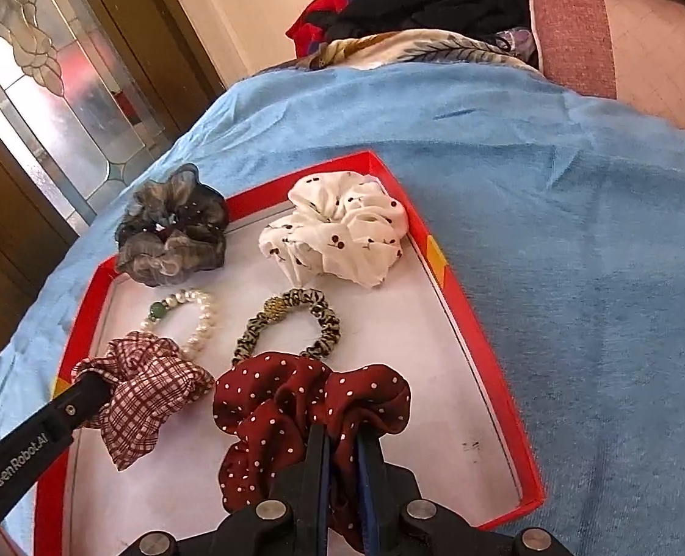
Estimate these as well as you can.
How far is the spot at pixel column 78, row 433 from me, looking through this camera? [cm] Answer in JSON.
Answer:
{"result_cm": 20.0}
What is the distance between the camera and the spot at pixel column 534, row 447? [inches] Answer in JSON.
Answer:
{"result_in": 5.2}
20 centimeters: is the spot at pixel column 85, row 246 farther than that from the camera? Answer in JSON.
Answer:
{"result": true}
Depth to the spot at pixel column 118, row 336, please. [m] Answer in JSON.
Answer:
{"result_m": 0.254}
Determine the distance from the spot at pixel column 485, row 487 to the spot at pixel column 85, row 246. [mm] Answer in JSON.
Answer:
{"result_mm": 529}
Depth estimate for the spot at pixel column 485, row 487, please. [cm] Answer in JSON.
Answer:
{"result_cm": 12.2}
